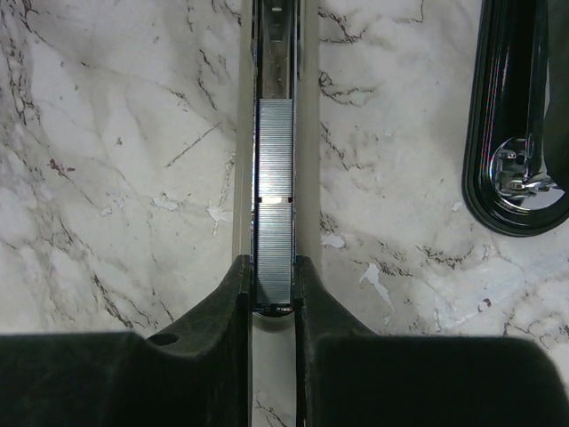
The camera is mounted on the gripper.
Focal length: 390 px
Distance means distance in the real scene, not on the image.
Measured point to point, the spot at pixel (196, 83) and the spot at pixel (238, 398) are 140 millimetres apart.
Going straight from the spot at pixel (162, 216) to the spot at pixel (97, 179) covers 38 millimetres.
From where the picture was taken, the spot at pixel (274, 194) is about 137 millimetres away.
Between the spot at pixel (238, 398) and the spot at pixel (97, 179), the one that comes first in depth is the spot at pixel (238, 398).
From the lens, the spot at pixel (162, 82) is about 180 millimetres away.
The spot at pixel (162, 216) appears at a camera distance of 176 millimetres.
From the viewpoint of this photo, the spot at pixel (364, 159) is 162 millimetres away.
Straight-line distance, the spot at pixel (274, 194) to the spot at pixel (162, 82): 87 millimetres.
